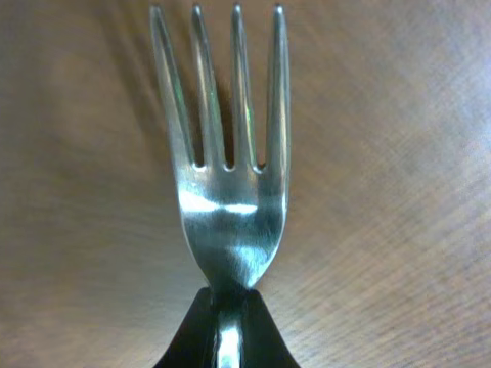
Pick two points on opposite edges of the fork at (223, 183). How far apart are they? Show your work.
Physical size ≈ 2.8 cm
Edges: (177, 187), (289, 178)
Size in the image = √((289 − 177)² + (187 − 178)²) = 112 px
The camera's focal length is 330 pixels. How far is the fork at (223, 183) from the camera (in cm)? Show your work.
Depth = focal length × physical size / size in the image = 330 × 2.8 / 112 = 8.2 cm
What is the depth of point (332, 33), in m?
0.068
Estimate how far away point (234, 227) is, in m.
0.084
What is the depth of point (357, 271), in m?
0.090
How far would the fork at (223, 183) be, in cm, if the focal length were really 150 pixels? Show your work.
Depth = focal length × physical size / size in the image = 150 × 2.8 / 112 = 3.8 cm
